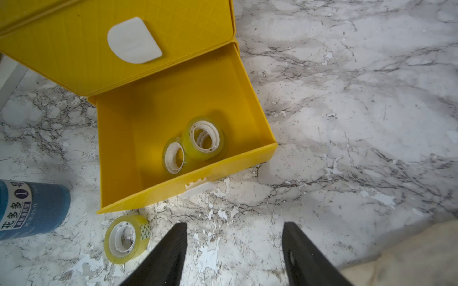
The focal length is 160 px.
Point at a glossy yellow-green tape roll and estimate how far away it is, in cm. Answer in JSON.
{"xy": [131, 224], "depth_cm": 19.3}
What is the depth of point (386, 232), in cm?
16.6
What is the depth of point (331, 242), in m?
0.170
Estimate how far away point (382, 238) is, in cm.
16.5
